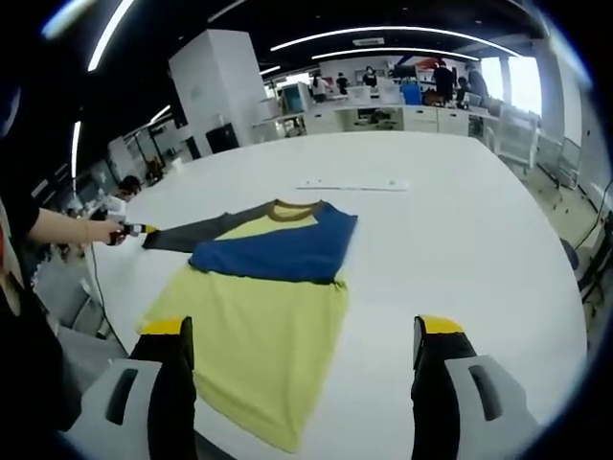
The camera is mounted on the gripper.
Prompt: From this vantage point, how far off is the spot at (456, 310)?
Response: Its depth is about 20 cm.

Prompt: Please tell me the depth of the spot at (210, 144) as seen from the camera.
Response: 254 cm, roughly.

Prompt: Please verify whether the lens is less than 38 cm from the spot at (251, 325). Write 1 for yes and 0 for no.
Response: 1

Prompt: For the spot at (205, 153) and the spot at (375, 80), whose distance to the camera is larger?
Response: The spot at (375, 80) is deeper.

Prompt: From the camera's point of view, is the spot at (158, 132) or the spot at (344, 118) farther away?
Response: the spot at (158, 132)

